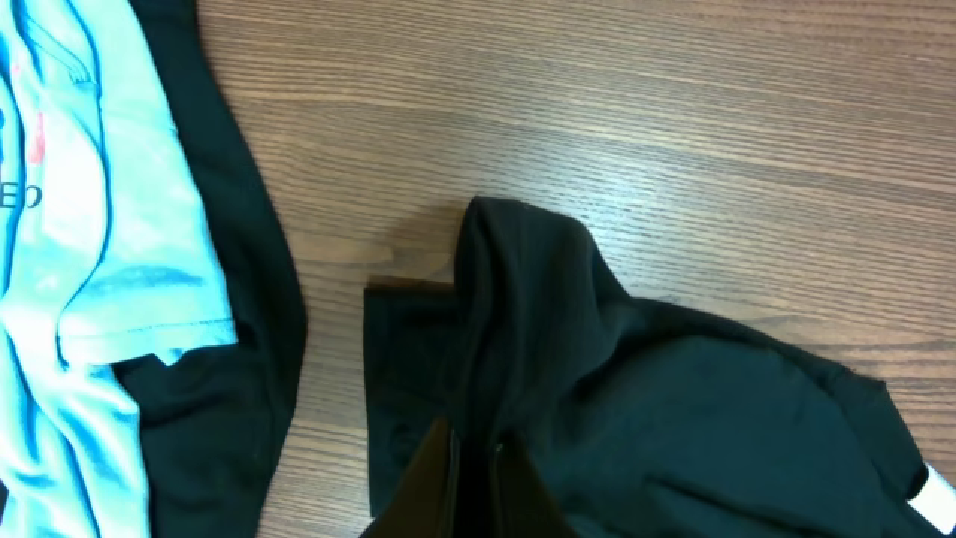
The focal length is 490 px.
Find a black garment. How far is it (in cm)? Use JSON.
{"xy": [698, 432], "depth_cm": 30.2}
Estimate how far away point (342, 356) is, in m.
0.318
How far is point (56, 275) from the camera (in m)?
0.265
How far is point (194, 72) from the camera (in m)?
0.292
